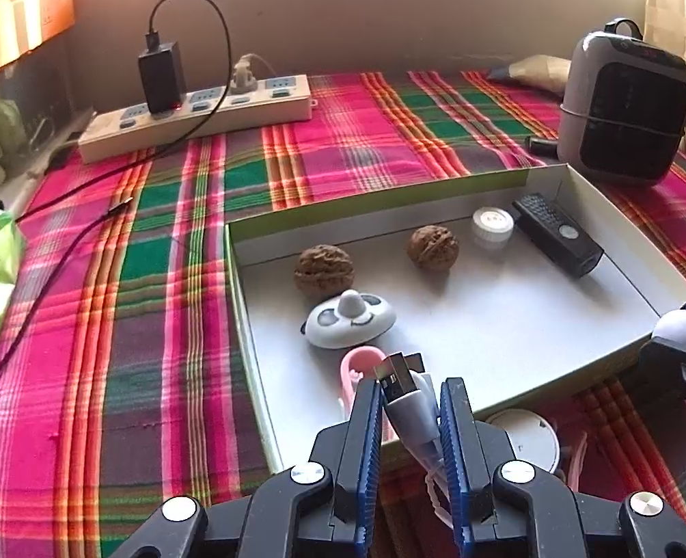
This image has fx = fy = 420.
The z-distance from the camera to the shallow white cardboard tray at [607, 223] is 24 cm.
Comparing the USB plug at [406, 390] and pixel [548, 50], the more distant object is pixel [548, 50].
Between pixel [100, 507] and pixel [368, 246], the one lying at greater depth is pixel [368, 246].
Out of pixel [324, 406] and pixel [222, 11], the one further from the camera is pixel [222, 11].
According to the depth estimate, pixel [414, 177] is 32 cm from the camera.
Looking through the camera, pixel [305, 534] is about 7 cm away.
